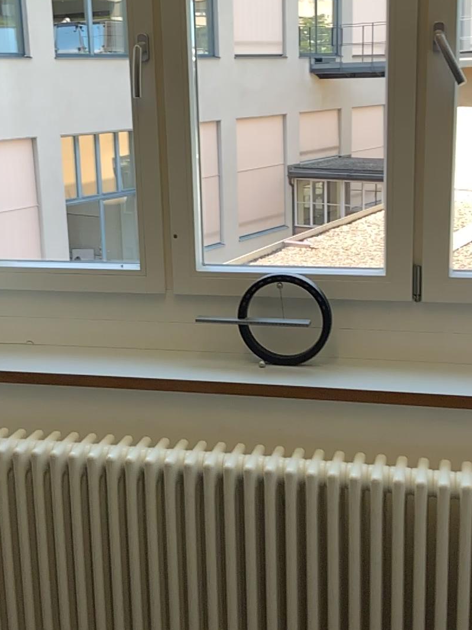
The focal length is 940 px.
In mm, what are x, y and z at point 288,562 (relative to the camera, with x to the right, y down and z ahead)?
(117, 555, 2150)

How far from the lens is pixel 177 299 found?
2.39m

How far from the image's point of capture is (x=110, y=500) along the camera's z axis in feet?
7.14

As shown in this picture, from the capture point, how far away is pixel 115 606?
2255 mm

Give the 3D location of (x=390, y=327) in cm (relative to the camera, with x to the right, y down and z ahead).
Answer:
(37, 3, 228)

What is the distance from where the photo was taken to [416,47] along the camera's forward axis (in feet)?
6.80

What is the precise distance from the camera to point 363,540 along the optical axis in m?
2.12

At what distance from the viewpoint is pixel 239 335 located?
2.38 m

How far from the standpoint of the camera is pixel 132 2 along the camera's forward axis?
7.06ft

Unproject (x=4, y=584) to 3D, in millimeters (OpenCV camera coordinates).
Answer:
(-560, 649, 2305)

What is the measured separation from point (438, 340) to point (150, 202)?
0.77 m

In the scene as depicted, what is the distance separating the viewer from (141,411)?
227 centimetres

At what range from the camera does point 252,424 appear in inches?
86.4
